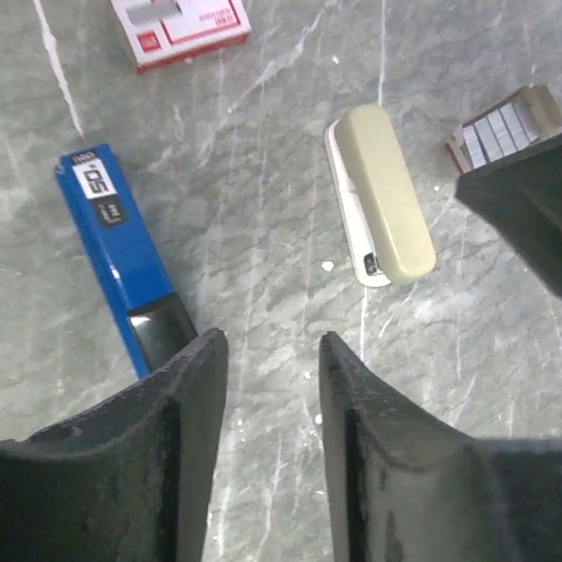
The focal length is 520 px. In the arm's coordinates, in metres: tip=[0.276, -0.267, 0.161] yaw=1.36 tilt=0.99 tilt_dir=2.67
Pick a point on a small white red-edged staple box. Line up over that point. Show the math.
Small white red-edged staple box: at (179, 23)
Spot straight below the gripper: (183, 321)
Offset right in the picture: about -0.010 m
Offset up in the picture: about 0.161 m
Picture right, in the arm's axes = (cos(yaw), sin(yaw)) = (cos(1.36), sin(1.36)) = (0.209, 0.978)
Picture up, in the arm's axes = (-sin(yaw), cos(yaw)) = (-0.978, 0.209)
Move = offset right * picture right + offset up * picture up = -0.010 * (0.209, 0.978) + 0.161 * (-0.978, 0.209) = (-0.160, 0.024) m
Goal = tip + move = (0.276, -0.267) + (-0.160, 0.024) = (0.116, -0.243) m
Distance to move = sqrt((-0.160)^2 + 0.024^2) = 0.162 m
Lined up before the move (within 0.02 m)? 0.162 >= 0.02, so no
